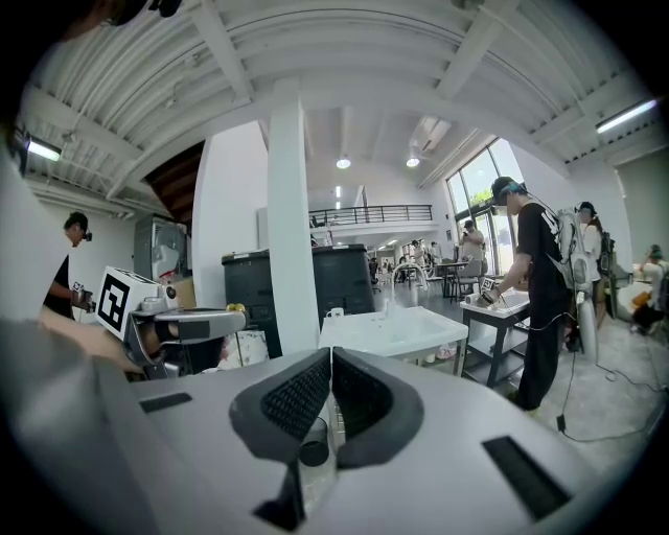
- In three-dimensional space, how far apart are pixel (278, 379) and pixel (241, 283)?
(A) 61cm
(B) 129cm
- B
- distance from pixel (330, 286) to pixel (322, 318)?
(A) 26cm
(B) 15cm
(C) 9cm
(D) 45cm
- A
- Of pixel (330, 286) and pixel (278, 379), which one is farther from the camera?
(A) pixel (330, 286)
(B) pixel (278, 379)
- A
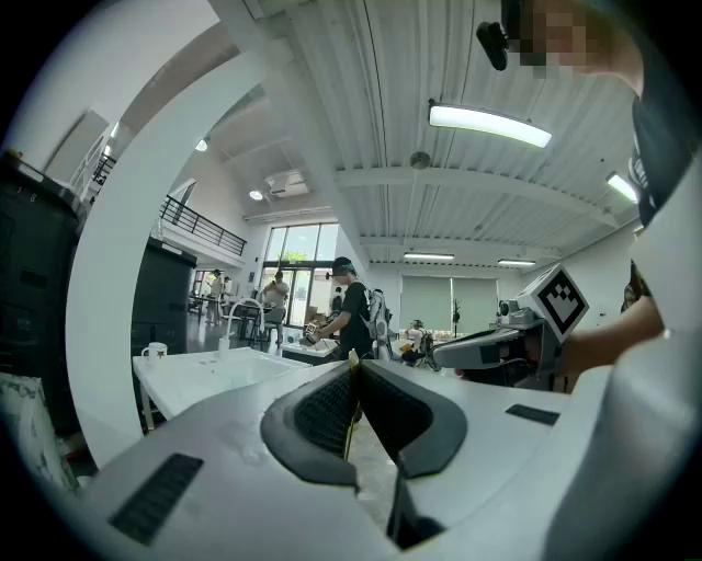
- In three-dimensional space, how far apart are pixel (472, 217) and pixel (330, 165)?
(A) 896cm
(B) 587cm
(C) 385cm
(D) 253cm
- D
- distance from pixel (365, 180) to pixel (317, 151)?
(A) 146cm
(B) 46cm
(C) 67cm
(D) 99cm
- C
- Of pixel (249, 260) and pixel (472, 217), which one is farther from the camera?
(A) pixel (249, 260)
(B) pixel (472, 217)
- A
